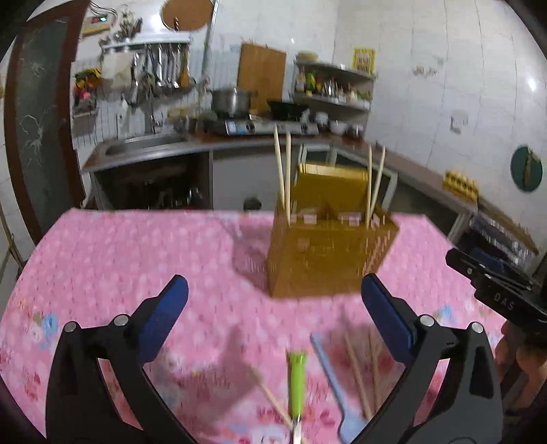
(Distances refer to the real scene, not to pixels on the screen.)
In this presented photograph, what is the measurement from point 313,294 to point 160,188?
1224 millimetres

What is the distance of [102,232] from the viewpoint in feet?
1.034

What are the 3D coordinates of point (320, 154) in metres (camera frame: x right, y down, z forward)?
(0.331, -0.448, 1.428)

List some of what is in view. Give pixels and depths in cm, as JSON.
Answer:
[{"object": "green-handled utensil", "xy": [296, 379], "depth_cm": 17.4}, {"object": "yellow utensil holder", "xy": [328, 260], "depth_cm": 24.3}, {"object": "pale blue utensil", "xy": [330, 379], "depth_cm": 18.1}, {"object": "pink tablecloth", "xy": [137, 246], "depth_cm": 31.0}]

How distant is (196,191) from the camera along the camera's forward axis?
3.982 feet

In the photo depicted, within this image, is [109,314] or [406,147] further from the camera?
[406,147]

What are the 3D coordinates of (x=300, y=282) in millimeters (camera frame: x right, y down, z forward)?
(35, 84, 261)

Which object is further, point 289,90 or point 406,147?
point 289,90

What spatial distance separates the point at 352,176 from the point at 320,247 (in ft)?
0.381

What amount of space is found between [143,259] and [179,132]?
42.58 inches

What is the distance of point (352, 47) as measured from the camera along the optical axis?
148.2cm

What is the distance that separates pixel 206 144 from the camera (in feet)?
2.988

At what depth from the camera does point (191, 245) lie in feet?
1.110

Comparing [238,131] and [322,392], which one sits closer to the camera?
[322,392]

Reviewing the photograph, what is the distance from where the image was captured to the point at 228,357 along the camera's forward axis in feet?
0.639

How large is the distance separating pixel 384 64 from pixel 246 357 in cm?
216.9

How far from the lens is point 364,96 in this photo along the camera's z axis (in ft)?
5.213

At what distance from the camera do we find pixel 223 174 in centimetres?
108.4
